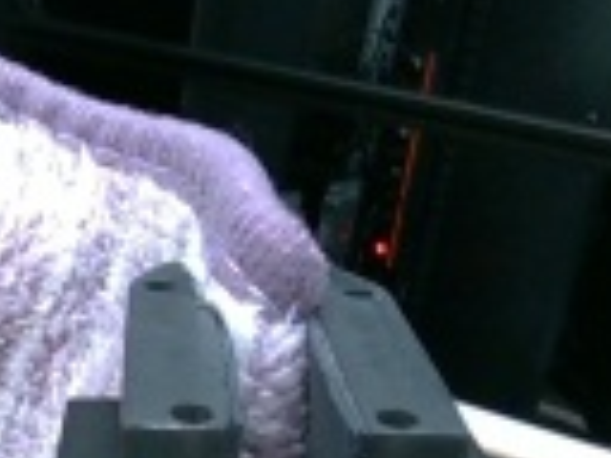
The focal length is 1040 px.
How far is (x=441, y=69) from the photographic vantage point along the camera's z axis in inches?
81.06

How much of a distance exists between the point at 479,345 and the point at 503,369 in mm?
121

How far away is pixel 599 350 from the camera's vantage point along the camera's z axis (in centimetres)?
209.9

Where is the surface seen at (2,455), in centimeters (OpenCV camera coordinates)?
(-3.5, 2.6, 11.6)

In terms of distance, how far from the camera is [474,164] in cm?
201.6

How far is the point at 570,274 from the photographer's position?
1.615 meters

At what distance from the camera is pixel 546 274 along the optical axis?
1.666m

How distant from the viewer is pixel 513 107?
1.848 m

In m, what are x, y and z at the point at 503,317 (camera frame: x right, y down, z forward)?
(0.326, 0.152, 1.796)

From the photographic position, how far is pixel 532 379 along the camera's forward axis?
1663 millimetres

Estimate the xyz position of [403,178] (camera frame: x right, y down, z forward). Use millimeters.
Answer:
(191, -97, 2170)

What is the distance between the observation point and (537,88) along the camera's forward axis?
1771 millimetres

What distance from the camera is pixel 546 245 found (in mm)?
1679
